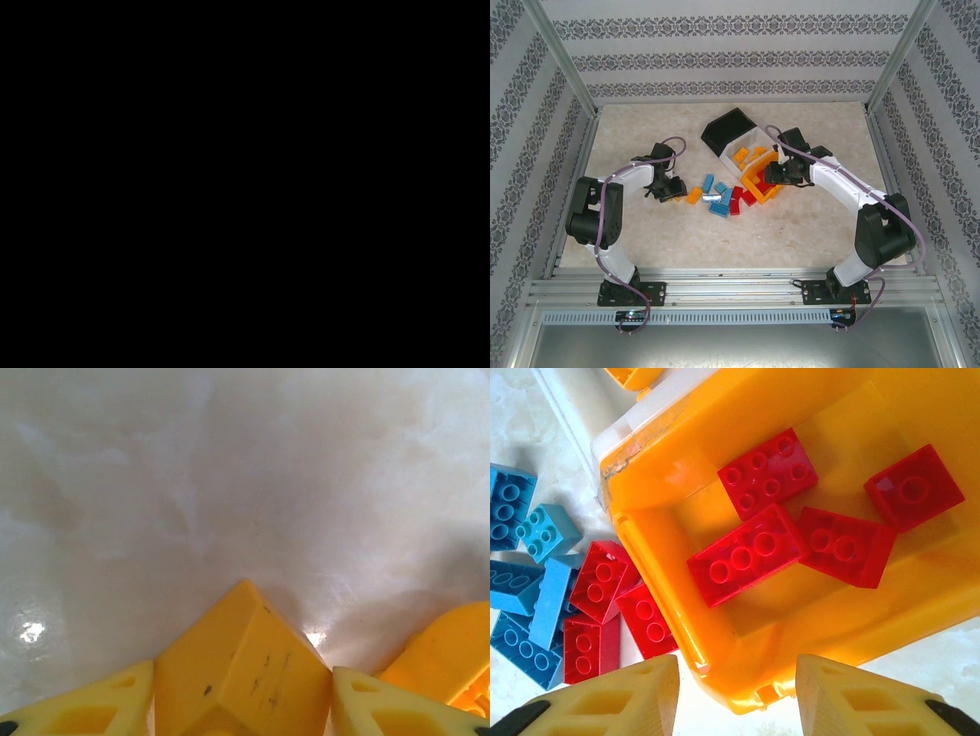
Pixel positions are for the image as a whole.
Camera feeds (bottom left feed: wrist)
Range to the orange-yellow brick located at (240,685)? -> 2.9 in
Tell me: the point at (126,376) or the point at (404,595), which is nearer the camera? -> the point at (126,376)
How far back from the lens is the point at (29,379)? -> 2.6 in
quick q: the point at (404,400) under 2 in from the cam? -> no
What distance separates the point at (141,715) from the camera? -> 2.7 in
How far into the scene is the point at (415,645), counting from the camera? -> 4.1 in
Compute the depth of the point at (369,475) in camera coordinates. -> 3.5 in
